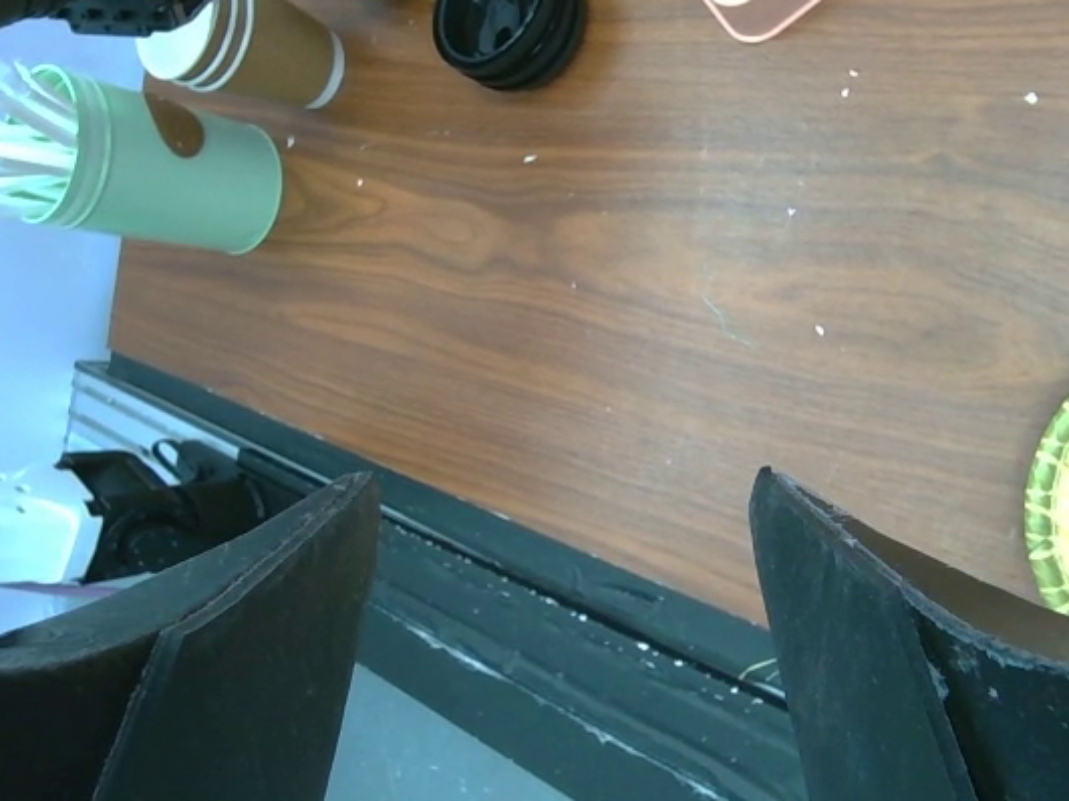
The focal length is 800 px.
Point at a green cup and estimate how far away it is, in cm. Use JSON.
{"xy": [166, 172], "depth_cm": 54.8}
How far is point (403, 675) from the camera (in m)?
0.553
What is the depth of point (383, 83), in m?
0.570
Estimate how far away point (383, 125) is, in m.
0.570
